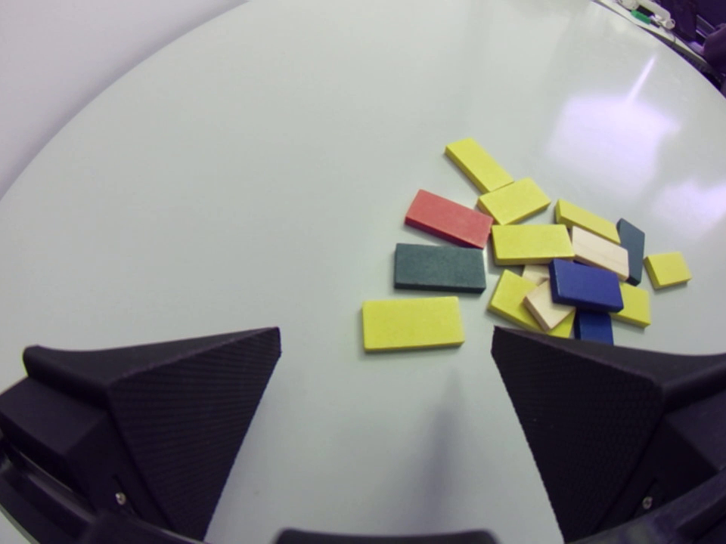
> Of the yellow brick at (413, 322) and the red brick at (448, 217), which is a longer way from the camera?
the red brick
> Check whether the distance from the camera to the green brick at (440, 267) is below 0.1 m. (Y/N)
N
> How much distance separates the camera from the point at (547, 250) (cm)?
15.0 cm
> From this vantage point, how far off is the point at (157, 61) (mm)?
272 mm
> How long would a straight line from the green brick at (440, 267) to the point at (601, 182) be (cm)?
14.4 cm
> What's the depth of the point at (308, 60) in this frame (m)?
0.249 m
